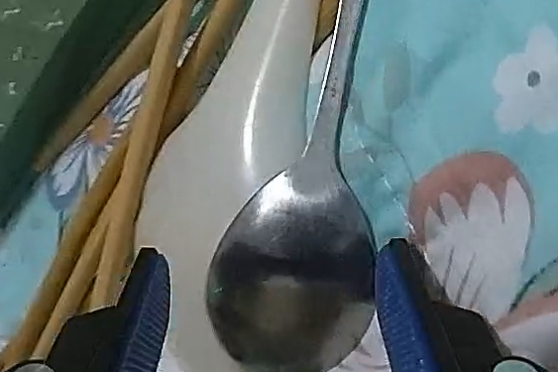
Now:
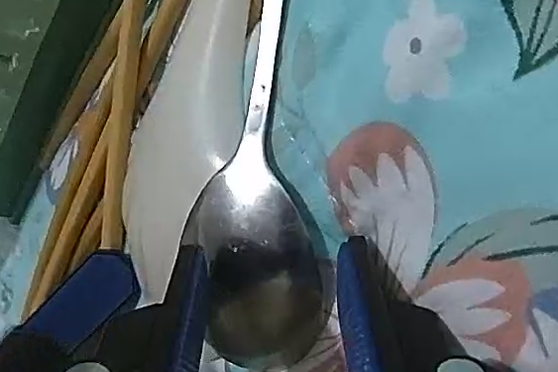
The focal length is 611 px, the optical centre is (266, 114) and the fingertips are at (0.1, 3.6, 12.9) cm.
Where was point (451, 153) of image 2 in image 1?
[557, 186]
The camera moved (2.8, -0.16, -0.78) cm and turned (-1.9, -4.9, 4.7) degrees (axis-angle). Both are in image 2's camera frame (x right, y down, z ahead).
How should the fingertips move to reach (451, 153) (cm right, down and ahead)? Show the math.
Same point in image 1: (557, 186)
Lens distortion: too large to triangulate
Estimated depth ≈ 9.6 cm
Right of the camera = (x − centre x) × depth ÷ focal length = (451 − 266) × 9.6 ÷ 611 = 2.9 cm
Down from the camera = (y − centre y) × depth ÷ focal length = (153 − 114) × 9.6 ÷ 611 = 0.6 cm
From the fingertips = (right, down, depth) − fingertips = (2.9, 0.6, 9.6) − (0.1, 3.6, 12.9) = (2.8, -3.0, -3.3) cm
Between the fingers? no
